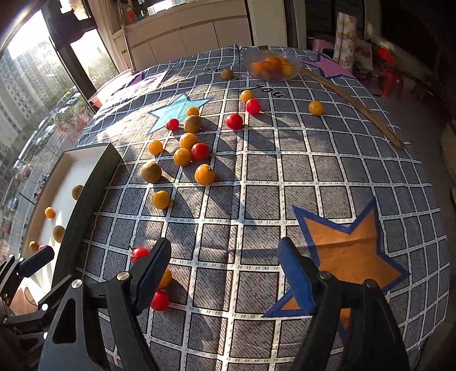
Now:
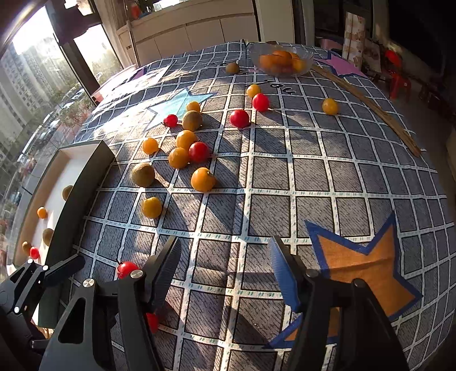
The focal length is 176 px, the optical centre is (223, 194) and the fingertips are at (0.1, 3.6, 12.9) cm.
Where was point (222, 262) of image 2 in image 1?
[223, 242]
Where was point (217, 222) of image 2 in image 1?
[218, 209]
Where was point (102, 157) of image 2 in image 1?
[111, 158]
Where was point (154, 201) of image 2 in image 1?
[163, 194]
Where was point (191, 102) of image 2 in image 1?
[191, 107]
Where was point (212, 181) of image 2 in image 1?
[212, 175]
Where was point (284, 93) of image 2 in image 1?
[274, 97]
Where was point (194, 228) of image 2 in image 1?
[198, 215]
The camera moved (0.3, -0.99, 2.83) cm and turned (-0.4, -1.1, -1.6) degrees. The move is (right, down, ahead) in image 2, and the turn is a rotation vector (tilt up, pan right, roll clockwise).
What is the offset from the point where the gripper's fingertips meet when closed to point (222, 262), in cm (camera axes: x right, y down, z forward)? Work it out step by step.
Same point in image 1: (223, 242)
Lens distortion: too large to triangulate
Depth ≈ 12.7 cm
Right of the camera ≈ -0.1 cm
Down from the camera ≈ 5.1 cm
Offset = (right, down, depth) − fingertips = (-0.1, 5.1, 12.7) − (0.1, 3.6, 12.9) = (-0.2, 1.5, -0.2) cm
If I closed now, would that point be between the fingertips? maybe
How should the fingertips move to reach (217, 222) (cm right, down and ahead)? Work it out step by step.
Same point in image 1: (218, 209)
Lens distortion: small
With the camera's turn undone = (218, 209) rotated by (0.4, 1.1, 1.6) degrees = (221, 208)
Disparity in y = 208 − 222 = -14 px
Pixels from centre = 208 − 194 = 14 px
Depth = (focal length × move down − pixels from centre × move ahead) ÷ disparity = (176 × (-0.99) − 14 × 2.83) ÷ (-14) = (-174.24 − 39.62) ÷ (-14) = -213.86 ÷ (-14) = 15.3 cm
Right of the camera = (x − centre x) × depth ÷ focal length = (217 − 223) × 15.3 ÷ 176 = -0.5 cm
Down from the camera = (y − centre y) × depth ÷ focal length = (222 − 194) × 15.3 ÷ 176 = 2.4 cm
Offset = (right, down, depth) − fingertips = (-0.5, 2.4, 15.3) − (0.1, 3.6, 12.9) = (-0.6, -1.2, 2.4) cm
If I closed now, would that point be between the fingertips? no
